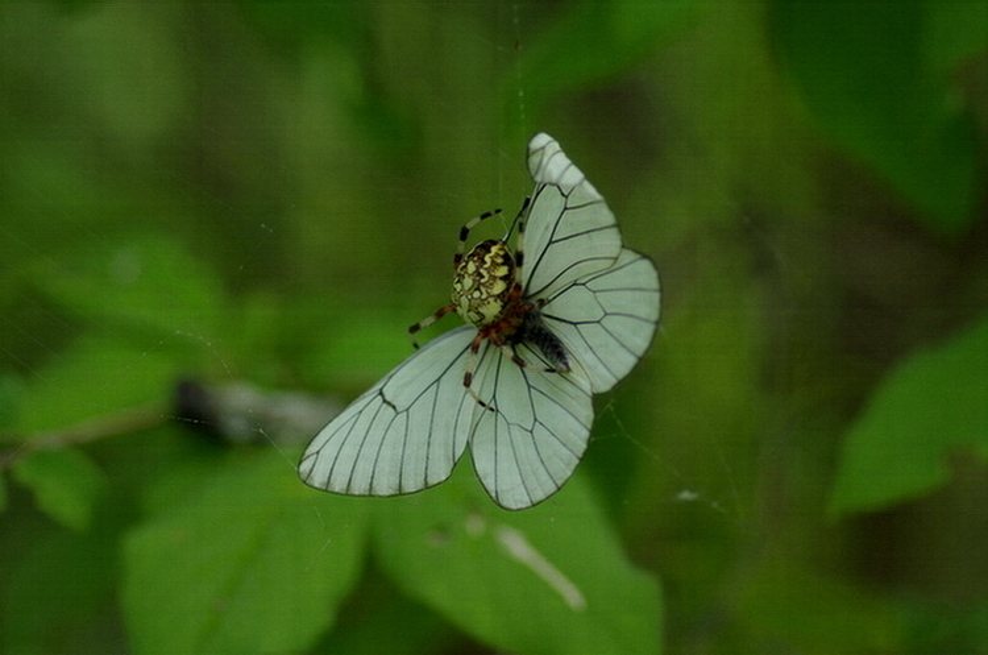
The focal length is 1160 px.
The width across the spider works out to 1.8cm.
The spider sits 15.5cm from the camera.
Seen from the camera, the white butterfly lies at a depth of 16.0cm.
